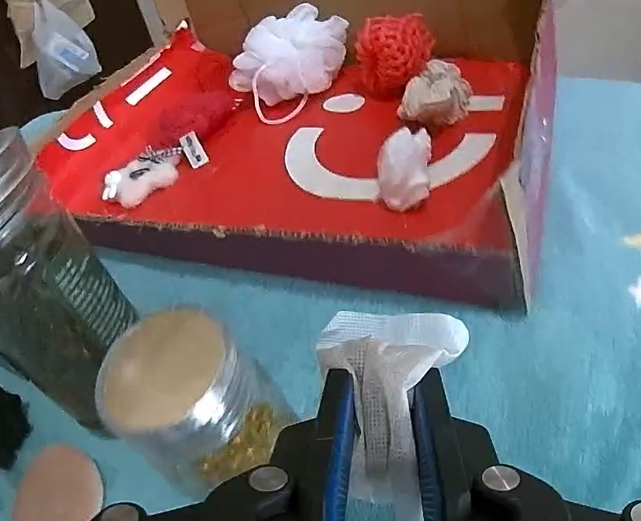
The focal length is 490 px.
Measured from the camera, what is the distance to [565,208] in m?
0.22

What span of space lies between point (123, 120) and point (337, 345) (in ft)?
1.16

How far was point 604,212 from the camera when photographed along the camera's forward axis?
209mm

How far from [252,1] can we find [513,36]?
0.24 m

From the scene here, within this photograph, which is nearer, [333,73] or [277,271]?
[277,271]

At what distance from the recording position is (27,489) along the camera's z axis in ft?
0.56

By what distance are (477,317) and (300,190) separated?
135 mm

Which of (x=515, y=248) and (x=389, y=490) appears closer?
(x=389, y=490)

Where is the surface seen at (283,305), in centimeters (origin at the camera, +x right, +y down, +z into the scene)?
(-1.7, 2.1, 22.4)

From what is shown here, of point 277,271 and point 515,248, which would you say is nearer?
point 515,248

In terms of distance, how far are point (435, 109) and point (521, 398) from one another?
18.0cm

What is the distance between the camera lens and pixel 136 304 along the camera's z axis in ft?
0.83

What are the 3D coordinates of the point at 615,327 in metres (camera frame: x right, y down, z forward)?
(0.114, 0.027, 0.163)

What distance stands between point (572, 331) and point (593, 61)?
118.6 cm

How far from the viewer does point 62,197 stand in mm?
340

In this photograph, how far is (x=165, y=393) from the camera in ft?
0.34

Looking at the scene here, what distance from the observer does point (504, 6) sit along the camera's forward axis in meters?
0.31

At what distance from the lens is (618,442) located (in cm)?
13.1

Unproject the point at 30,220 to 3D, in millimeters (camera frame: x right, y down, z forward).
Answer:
(-97, -13, 140)

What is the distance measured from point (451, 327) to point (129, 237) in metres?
0.20

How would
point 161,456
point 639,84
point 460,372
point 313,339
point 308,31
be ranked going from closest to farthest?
point 161,456 < point 460,372 < point 313,339 < point 639,84 < point 308,31

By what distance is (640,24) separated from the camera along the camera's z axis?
0.90 metres

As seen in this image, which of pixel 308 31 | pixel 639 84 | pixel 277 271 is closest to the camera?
pixel 277 271
